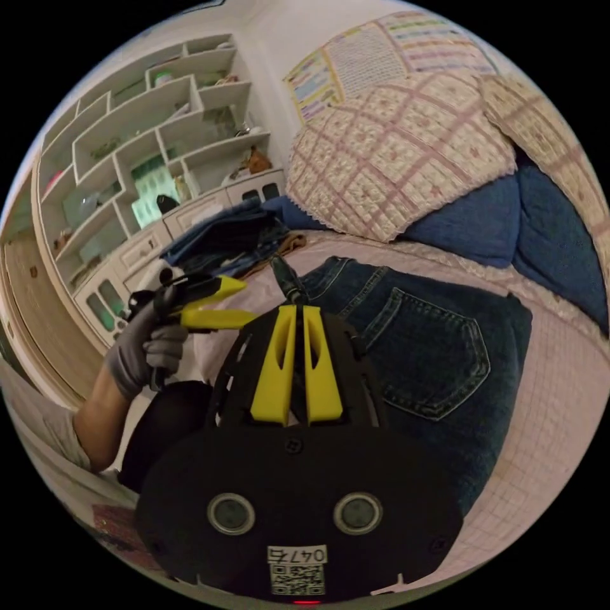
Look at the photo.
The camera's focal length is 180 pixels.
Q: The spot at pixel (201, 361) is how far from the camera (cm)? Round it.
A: Maybe 45 cm.
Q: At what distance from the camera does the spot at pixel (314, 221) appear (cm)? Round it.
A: Close to 89 cm.
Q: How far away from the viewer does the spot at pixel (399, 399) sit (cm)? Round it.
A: It's roughly 20 cm from the lens.
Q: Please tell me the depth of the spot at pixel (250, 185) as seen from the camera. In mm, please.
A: That's 1422 mm.
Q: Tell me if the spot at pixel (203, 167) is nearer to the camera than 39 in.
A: Nope
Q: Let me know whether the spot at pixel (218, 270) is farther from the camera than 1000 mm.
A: Nope
